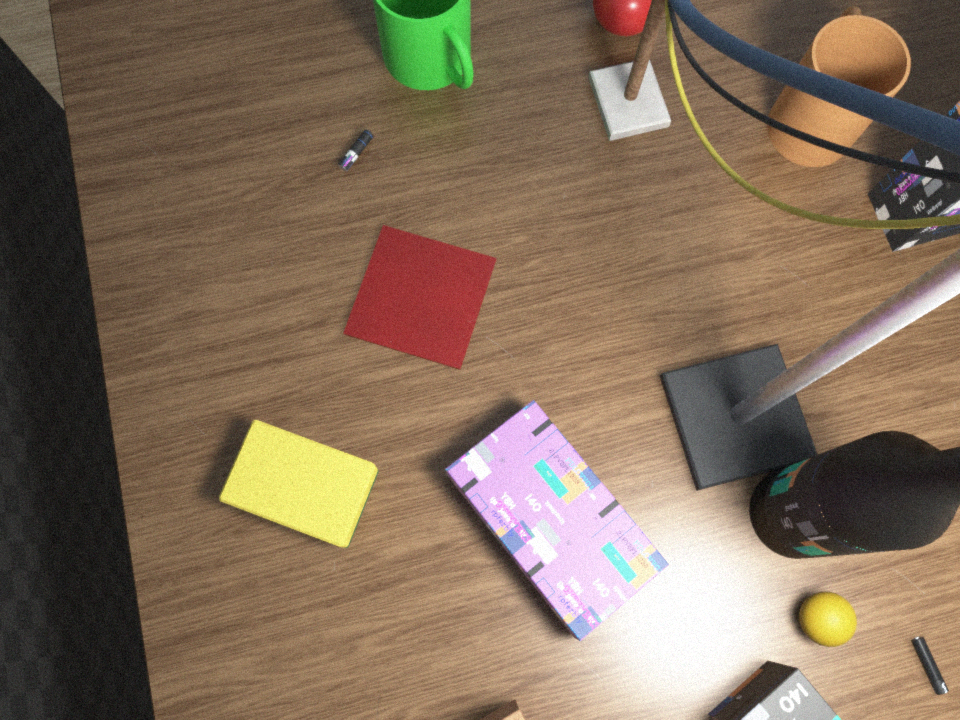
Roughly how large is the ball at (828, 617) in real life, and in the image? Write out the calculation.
Actual span ≈ 4.1 cm
Opposite edges: (809, 637), (846, 600)
Apparent span = √((846 - 809)² + (637 - 600)²) = 52 px
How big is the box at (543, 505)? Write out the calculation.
Actual span ≈ 17.0 cm
Opposite edges: (487, 436), (623, 603)
Apparent span = √((623 - 487)² + (603 - 436)²) = 215 px
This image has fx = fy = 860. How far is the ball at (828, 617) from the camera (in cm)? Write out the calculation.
Distance = focal length × actual span / apparent span = 860 × 4.1 / 52 = 67.8 cm
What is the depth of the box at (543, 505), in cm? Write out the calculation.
Distance = focal length × actual span / apparent span = 860 × 17.0 / 215 = 68.0 cm
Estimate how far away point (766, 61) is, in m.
0.526
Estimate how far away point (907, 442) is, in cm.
52.9
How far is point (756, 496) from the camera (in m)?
0.717
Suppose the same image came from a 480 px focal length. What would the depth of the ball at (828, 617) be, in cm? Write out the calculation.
Distance = focal length × actual span / apparent span = 480 × 4.1 / 52 = 37.8 cm
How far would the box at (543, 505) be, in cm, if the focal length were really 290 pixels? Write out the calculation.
Distance = focal length × actual span / apparent span = 290 × 17.0 / 215 = 22.9 cm
